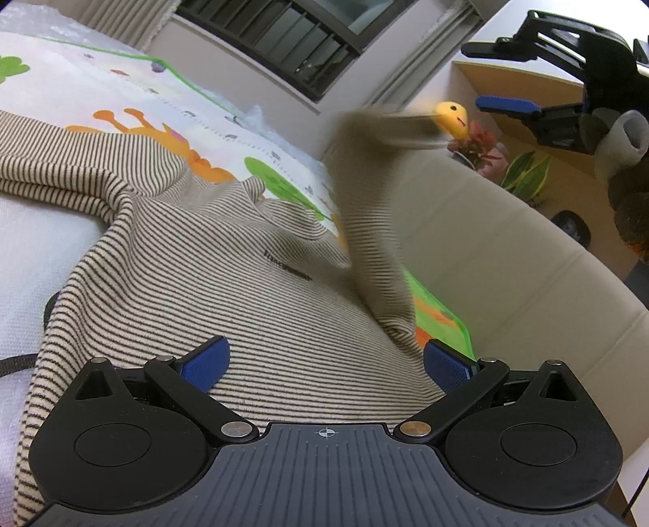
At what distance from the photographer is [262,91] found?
1.771 metres

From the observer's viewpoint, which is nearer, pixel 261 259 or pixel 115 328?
pixel 115 328

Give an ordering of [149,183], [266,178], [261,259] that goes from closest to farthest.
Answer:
[149,183] → [261,259] → [266,178]

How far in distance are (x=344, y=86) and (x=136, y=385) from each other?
88.06 inches

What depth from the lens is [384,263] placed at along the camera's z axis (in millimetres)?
280

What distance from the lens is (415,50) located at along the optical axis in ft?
5.720

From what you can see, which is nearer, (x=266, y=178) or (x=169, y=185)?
(x=169, y=185)

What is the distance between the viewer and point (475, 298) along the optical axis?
56.5 cm

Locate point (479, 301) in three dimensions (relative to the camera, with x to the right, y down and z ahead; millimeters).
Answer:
(312, 70, 556)

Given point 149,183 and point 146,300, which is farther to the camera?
point 149,183

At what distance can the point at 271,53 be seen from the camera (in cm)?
173.4

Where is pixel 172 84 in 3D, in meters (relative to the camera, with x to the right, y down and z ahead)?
(-0.376, -0.449, 0.573)

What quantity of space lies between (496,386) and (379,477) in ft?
0.167

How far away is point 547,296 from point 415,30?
2229mm

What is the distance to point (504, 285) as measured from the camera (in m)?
0.528

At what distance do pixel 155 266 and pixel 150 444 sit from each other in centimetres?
11.7

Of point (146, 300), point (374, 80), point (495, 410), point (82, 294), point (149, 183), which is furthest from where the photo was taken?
point (374, 80)

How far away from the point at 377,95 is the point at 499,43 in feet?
6.682

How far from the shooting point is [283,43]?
1.710m

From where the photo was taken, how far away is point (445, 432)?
0.196ft

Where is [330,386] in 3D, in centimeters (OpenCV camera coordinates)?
(0.3, 7.4, 17.8)

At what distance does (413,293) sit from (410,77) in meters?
1.944

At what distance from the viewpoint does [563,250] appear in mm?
455
